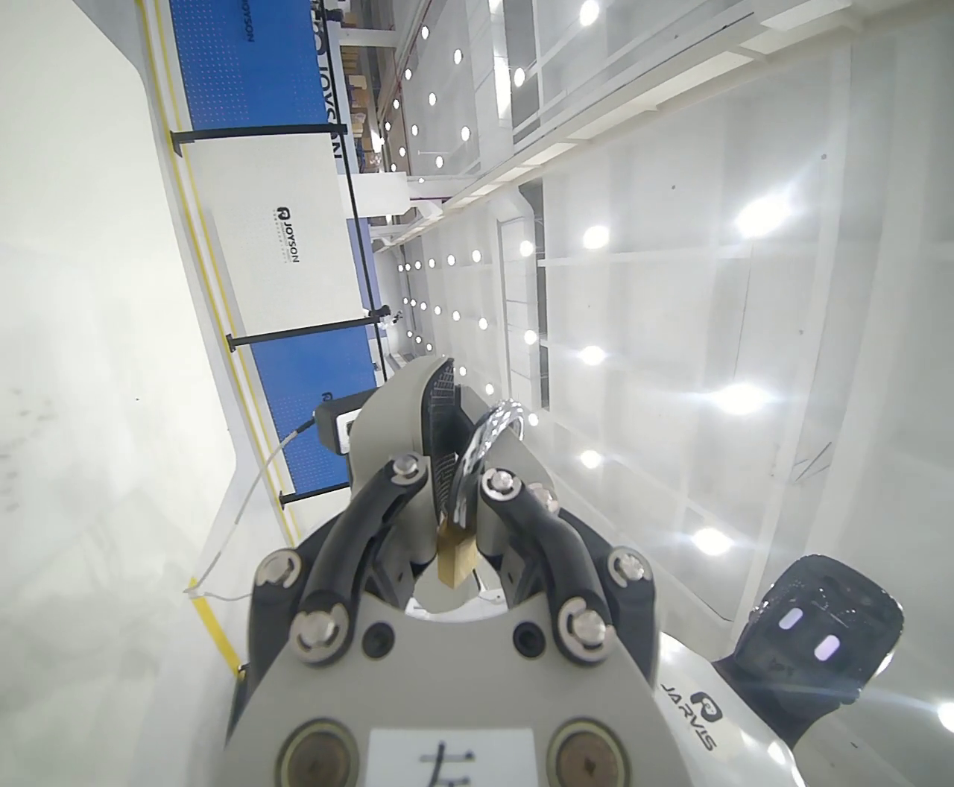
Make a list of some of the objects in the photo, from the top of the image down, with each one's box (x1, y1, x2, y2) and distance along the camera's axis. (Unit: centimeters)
blue barrier panel: [170, 0, 327, 130]; 179.3 cm
white barrier panel: [189, 134, 364, 335]; 203.6 cm
blue barrier panel: [250, 326, 376, 492]; 234.8 cm

